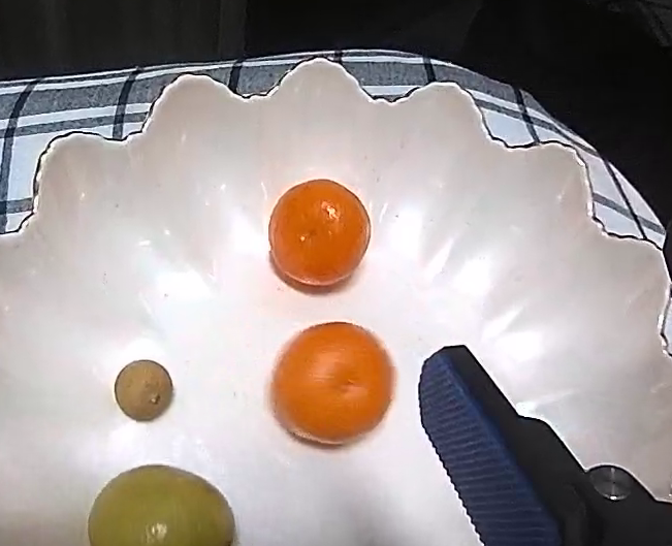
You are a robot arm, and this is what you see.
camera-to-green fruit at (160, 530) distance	0.177 m.
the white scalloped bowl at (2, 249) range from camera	0.208 m.
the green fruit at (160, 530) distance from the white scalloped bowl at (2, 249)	0.116 m.
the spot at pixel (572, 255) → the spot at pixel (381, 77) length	0.174 m.
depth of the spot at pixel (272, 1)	0.691 m.
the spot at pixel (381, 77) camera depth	0.380 m.
